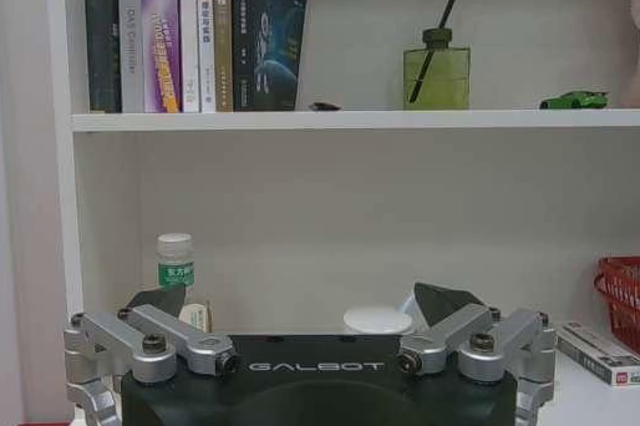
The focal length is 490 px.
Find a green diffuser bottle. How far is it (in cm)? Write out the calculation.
Location: (438, 67)
Opposite edges: (404, 68), (468, 68)
Span in the image = 468 − 404 = 64 px
Actual span ≈ 8.6 cm
Depth = focal length × actual span / span in the image = 490 × 8.6 / 64 = 65.8 cm
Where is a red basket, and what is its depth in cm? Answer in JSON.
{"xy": [635, 284], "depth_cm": 65.7}
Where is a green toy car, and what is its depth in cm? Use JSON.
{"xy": [582, 99], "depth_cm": 59.9}
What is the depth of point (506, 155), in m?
0.765
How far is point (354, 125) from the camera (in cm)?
51.3
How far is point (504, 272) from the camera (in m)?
0.788
